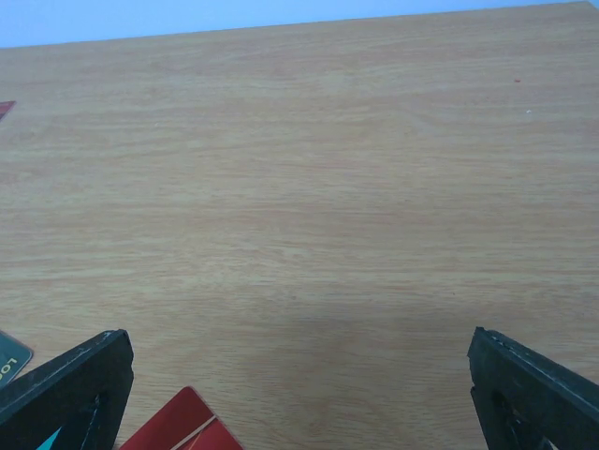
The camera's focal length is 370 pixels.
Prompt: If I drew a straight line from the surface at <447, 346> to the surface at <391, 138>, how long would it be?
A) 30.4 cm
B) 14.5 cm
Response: B

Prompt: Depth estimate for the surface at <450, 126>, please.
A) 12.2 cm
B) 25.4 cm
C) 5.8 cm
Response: B

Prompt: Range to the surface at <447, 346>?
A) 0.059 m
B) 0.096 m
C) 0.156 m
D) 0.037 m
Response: C

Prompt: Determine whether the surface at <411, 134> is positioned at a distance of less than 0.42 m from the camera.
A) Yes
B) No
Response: A

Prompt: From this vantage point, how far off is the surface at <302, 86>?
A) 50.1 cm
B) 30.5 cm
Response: B

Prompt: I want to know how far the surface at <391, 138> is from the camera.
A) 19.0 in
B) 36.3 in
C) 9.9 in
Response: C

